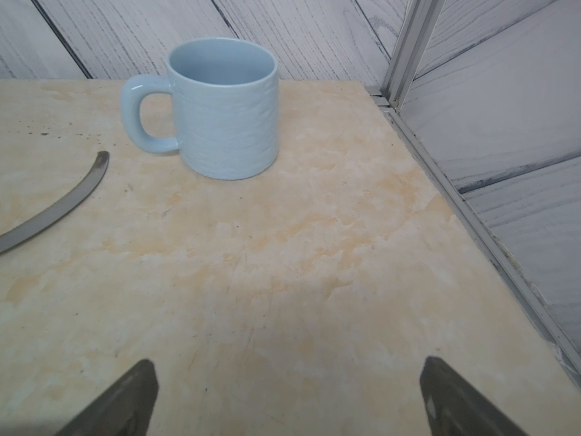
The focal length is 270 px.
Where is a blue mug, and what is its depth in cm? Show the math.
Pixel: (227, 107)
Edges: (120, 108), (278, 108)
Apparent size = 278 - 120 = 158 px
Real size ≈ 11.8 cm
Depth = focal length * real size / apparent size = 270 * 11.8 / 158 = 20.2 cm
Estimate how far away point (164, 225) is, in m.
0.21
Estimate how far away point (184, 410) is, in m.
0.14
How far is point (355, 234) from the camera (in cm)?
22.7
